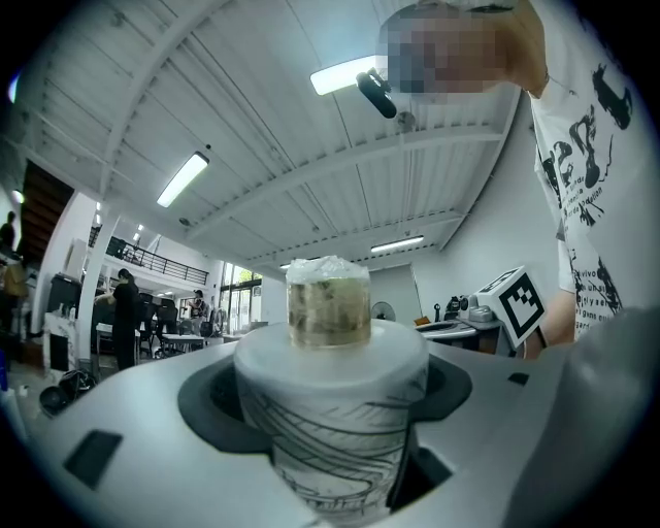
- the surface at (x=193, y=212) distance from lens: 8ft
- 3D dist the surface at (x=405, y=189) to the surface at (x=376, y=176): 2ft
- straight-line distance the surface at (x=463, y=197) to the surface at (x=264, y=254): 17ft
